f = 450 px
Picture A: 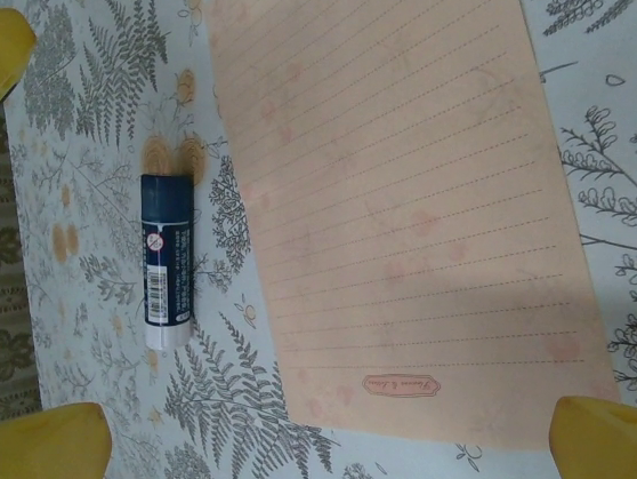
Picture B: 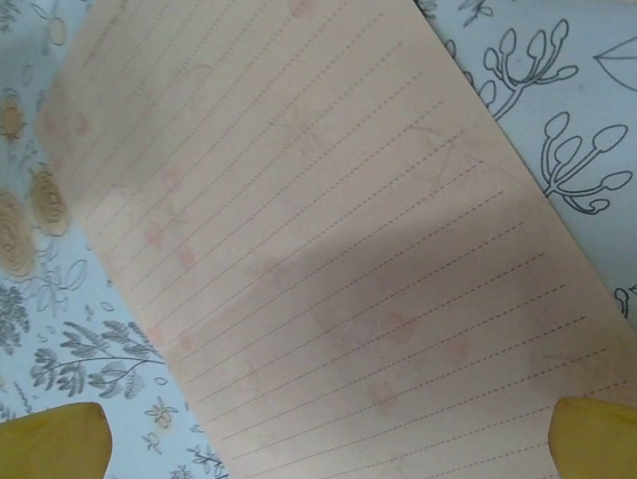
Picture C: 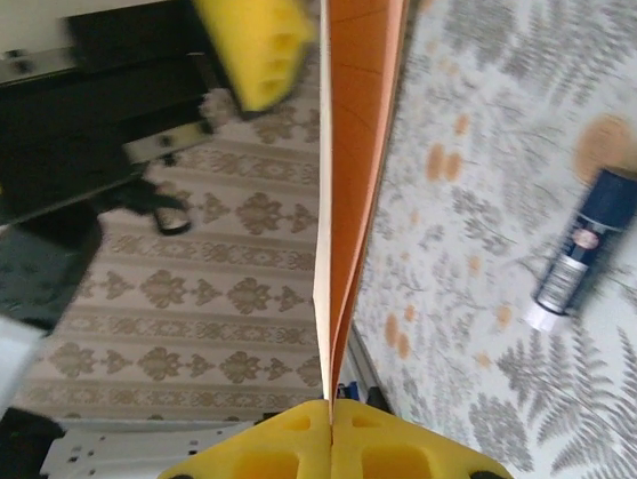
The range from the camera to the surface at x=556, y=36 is 30 centimeters.
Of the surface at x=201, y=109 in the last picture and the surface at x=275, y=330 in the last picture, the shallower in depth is the surface at x=201, y=109 in the last picture.
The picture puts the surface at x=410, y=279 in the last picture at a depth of 49 centimeters.
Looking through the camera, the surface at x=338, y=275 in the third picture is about 8 centimeters away.
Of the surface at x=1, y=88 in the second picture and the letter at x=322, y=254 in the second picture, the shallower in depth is the letter at x=322, y=254 in the second picture.
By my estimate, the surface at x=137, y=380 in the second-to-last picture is 18 centimeters from the camera.
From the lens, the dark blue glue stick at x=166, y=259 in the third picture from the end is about 24 centimeters away.
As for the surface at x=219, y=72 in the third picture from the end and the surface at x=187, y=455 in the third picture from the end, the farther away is the surface at x=187, y=455 in the third picture from the end.
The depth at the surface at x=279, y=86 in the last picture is 19 centimeters.
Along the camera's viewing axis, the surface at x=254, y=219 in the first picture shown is 21 centimeters out.
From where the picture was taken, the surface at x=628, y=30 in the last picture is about 24 centimeters away.
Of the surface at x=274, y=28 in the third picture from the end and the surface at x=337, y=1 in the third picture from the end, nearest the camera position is the surface at x=337, y=1 in the third picture from the end.
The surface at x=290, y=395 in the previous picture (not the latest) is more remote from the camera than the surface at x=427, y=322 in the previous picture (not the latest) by 3 centimeters.
